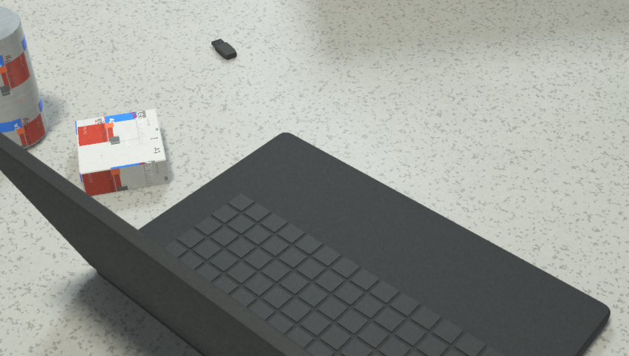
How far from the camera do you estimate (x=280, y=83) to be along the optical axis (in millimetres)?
855

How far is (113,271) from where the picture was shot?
565 mm

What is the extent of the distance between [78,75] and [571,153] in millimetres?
502

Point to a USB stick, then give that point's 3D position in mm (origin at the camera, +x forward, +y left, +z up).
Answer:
[224, 49], at (890, 97, 138)

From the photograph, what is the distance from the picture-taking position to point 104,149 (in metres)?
0.73

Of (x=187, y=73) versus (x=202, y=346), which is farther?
(x=187, y=73)

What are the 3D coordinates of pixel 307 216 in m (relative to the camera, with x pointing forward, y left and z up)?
(0.686, 0.006, -0.032)

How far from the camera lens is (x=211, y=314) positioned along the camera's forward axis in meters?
0.40

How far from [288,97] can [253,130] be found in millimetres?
64

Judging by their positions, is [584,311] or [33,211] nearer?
[584,311]

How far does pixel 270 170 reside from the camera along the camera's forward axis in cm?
73.1

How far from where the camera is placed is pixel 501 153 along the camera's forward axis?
0.77m

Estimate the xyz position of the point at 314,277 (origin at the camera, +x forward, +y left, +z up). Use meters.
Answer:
(0.634, 0.000, -0.076)

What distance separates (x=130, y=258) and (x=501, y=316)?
0.958 feet

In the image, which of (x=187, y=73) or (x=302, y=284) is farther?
(x=187, y=73)

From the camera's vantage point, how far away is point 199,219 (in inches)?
26.91

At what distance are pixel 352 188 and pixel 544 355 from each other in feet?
0.72

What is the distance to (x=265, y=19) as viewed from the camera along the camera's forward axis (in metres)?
0.95
